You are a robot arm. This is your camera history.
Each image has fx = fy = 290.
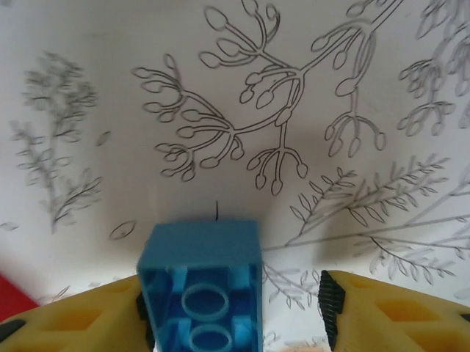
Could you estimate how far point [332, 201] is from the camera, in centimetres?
9.0

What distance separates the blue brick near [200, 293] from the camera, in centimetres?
7.9

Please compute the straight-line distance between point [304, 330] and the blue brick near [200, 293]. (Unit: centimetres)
6.0

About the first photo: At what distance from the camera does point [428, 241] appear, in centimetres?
9.7

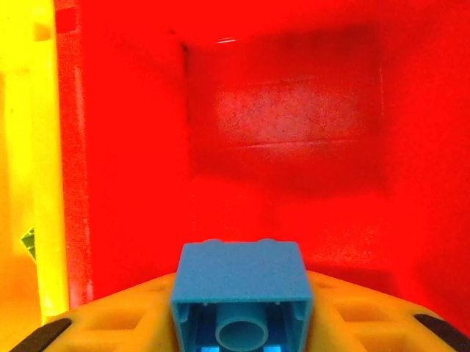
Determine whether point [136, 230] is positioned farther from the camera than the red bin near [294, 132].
No.

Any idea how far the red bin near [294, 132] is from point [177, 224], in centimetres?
7.2

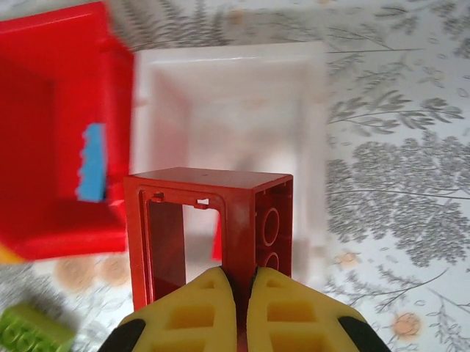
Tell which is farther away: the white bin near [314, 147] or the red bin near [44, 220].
red bin

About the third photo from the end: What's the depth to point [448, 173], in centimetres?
8.7

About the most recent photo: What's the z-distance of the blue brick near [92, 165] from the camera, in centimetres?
23.5

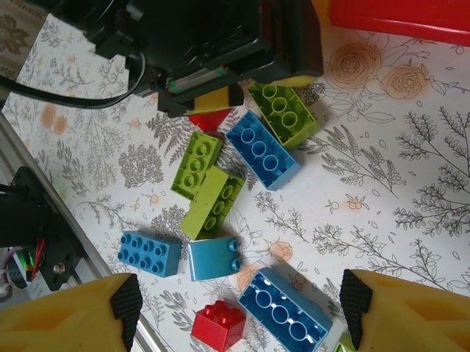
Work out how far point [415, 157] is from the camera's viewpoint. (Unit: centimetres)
20.1

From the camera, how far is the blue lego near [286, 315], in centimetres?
20.9

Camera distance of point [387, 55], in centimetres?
21.9

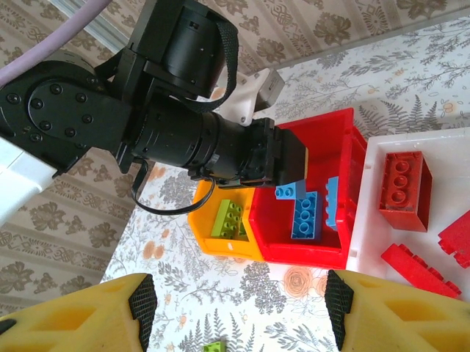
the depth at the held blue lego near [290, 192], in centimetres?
33.1

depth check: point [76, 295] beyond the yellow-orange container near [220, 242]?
No.

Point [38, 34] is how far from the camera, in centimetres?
63.3

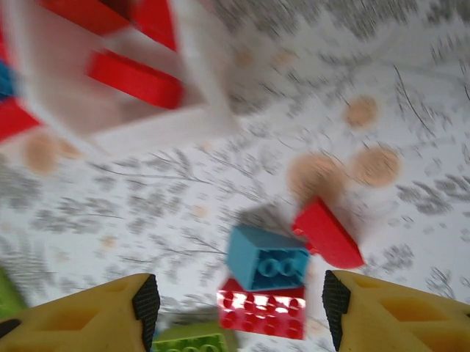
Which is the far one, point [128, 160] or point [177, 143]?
point [128, 160]

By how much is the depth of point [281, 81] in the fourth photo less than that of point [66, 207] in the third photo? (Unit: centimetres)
10.4

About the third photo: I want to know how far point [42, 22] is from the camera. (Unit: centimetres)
20.0

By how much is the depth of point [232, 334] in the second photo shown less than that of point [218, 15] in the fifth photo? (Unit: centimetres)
12.3

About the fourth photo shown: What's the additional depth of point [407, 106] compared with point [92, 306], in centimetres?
14.0

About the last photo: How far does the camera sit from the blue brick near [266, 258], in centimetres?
19.5

